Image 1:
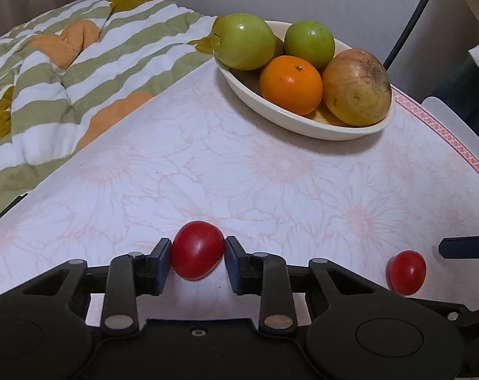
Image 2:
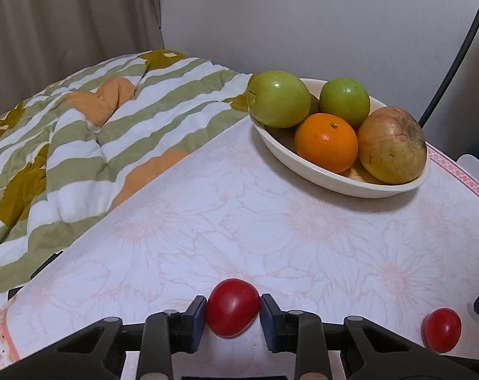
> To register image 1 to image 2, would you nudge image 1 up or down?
Down.
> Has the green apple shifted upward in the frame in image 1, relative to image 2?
Yes.
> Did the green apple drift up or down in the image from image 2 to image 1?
Up.
